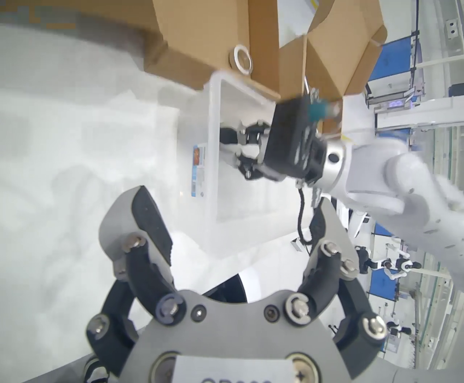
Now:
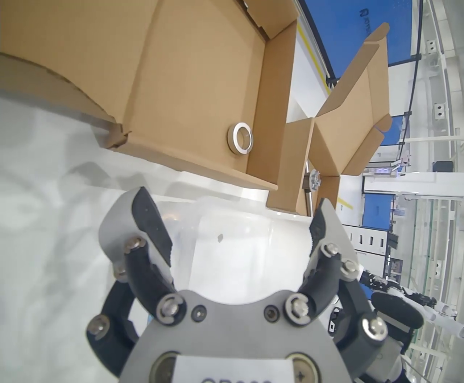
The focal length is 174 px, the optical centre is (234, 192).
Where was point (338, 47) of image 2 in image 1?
out of view
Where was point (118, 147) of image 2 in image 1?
[157, 61]
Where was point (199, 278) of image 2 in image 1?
[227, 183]
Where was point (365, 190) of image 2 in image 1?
[378, 128]
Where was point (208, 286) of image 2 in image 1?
[235, 191]
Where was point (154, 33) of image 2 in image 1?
out of view
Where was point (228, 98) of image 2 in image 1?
[223, 24]
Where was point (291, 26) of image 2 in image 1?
out of view
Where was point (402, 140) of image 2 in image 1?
[413, 66]
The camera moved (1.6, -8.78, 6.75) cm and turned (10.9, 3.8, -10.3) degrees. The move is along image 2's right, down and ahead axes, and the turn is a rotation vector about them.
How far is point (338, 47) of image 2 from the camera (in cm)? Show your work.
Match in image 1: out of view, so can't triangulate
Depth by eye ≈ 204.1 cm
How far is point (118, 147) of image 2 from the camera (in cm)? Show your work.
Match in image 1: (157, 61)
Lens distortion: too large to triangulate
Depth by eye ≈ 13.6 cm
